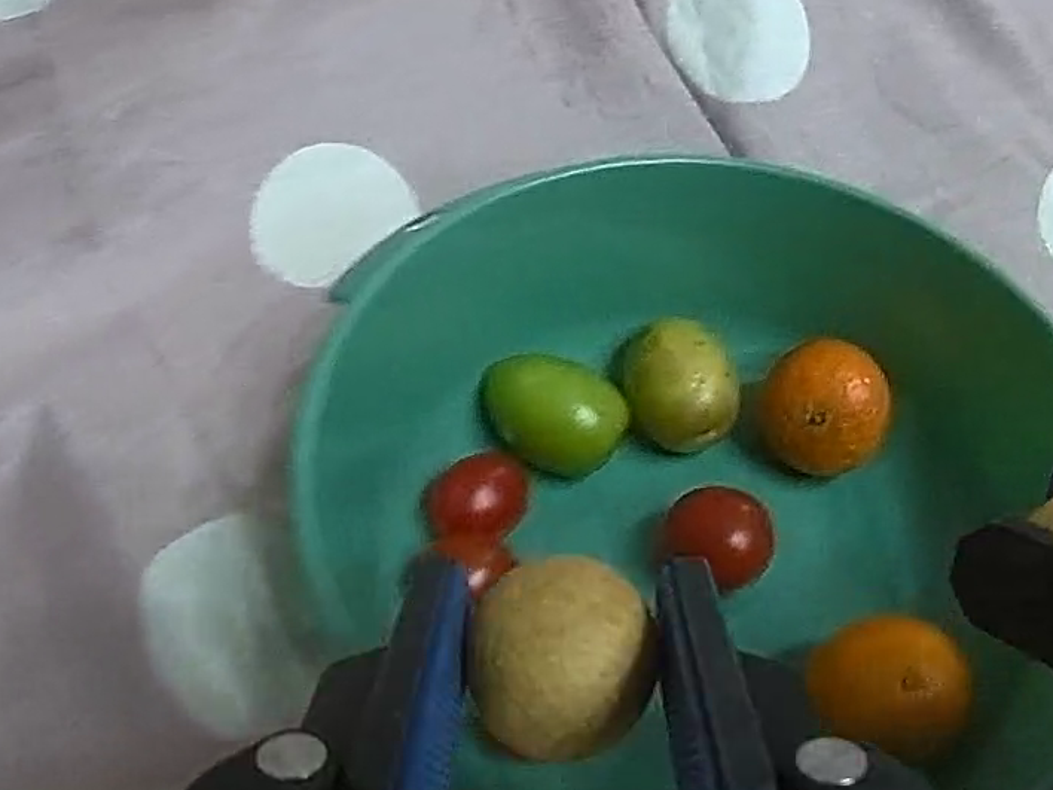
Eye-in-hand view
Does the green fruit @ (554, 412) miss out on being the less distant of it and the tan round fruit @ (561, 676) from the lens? yes
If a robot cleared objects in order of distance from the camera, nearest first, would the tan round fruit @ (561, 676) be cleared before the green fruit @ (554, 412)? yes
